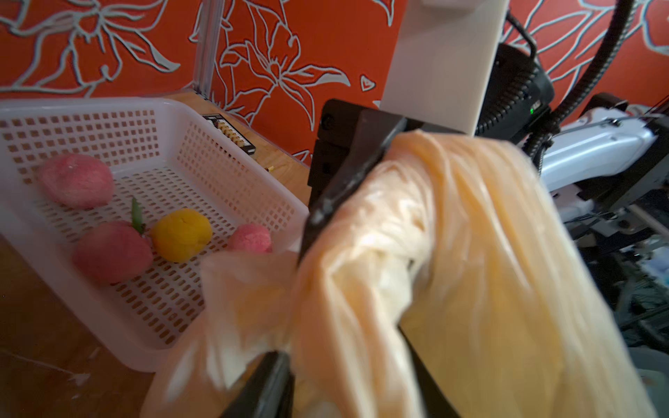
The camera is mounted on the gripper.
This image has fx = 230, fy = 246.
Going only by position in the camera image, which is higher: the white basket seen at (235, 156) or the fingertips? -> the white basket seen at (235, 156)
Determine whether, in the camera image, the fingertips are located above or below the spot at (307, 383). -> above
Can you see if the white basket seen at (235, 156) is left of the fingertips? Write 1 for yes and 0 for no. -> 1
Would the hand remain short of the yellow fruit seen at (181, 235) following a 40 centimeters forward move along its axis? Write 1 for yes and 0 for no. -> 0
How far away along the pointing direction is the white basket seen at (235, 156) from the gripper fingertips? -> 33.2 centimeters
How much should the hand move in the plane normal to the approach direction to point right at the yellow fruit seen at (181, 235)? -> left: 20.3 centimeters and down: 8.5 centimeters
